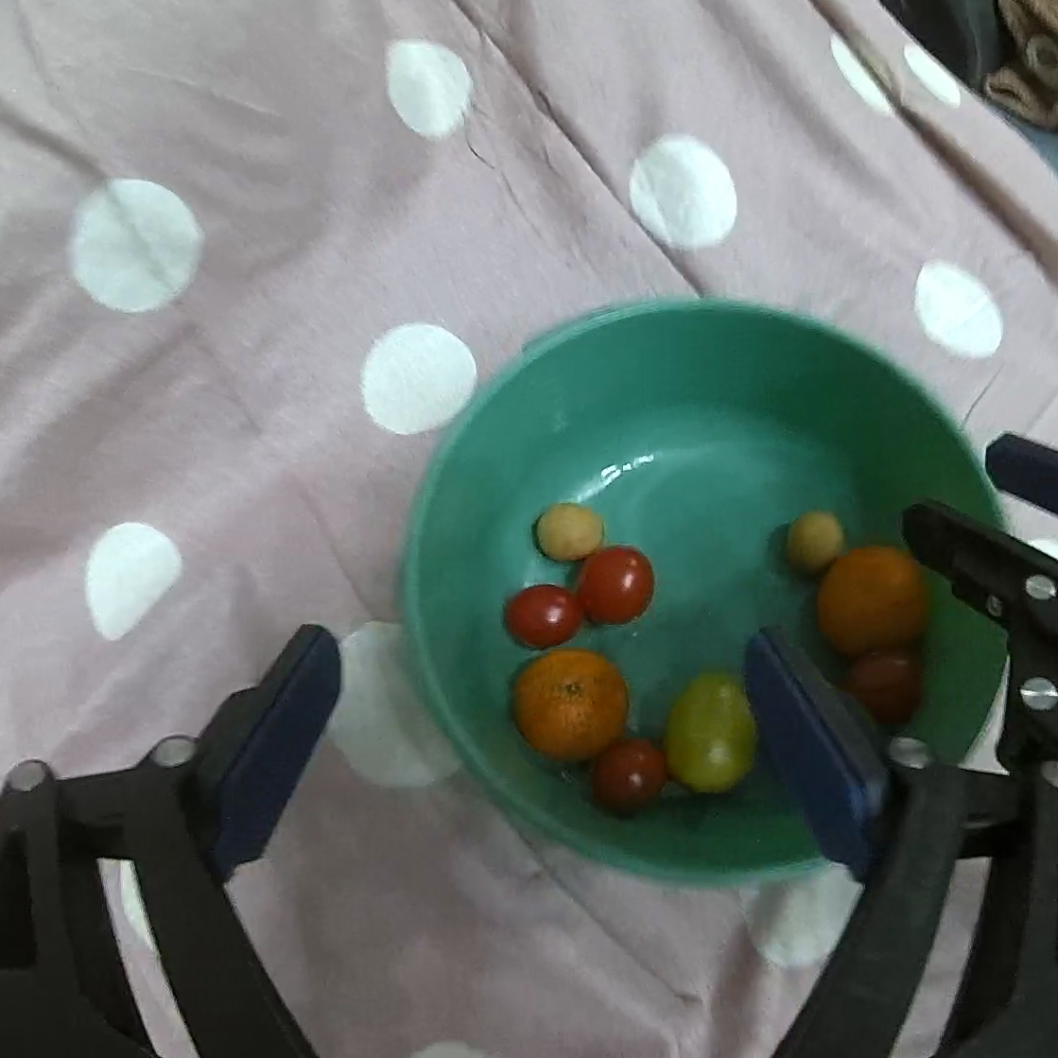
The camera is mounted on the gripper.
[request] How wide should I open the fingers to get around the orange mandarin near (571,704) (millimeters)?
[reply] 42 millimeters
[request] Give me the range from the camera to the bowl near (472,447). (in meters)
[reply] 0.206 meters
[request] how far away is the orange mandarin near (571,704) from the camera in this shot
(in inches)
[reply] 7.5 inches
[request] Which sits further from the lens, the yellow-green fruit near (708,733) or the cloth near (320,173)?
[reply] The cloth
